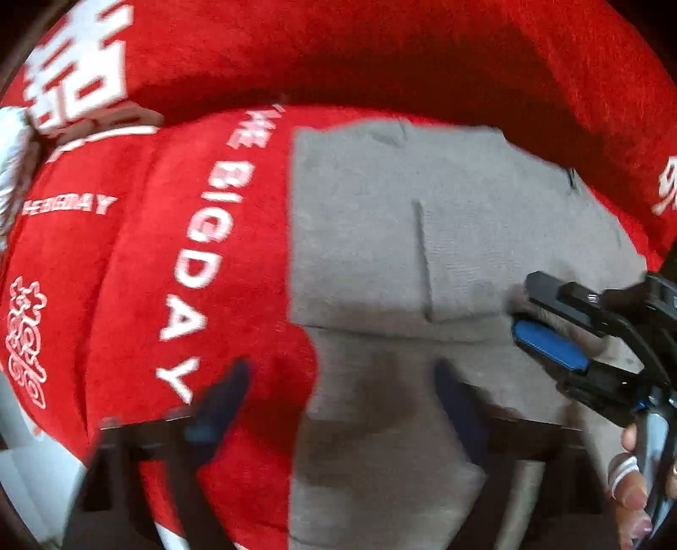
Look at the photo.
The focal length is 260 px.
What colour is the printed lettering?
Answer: White
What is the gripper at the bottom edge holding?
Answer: Nothing
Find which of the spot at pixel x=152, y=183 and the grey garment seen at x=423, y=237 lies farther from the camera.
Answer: The spot at pixel x=152, y=183.
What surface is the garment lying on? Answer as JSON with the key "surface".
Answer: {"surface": "red fabric cover"}
